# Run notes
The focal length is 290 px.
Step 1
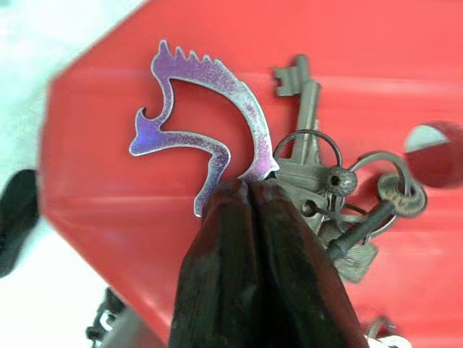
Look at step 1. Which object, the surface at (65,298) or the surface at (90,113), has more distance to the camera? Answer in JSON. {"result": "surface at (65,298)"}
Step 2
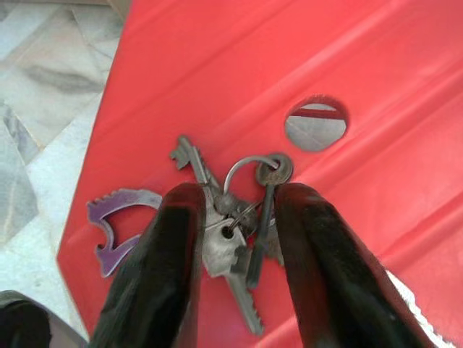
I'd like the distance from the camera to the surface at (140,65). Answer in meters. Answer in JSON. {"result_m": 0.167}
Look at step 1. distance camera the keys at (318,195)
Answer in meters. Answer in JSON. {"result_m": 0.101}
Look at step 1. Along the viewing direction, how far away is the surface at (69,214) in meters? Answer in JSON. {"result_m": 0.103}
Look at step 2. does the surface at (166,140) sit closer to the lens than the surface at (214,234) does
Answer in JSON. {"result": false}
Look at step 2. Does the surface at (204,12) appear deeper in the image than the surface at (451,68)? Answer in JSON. {"result": true}
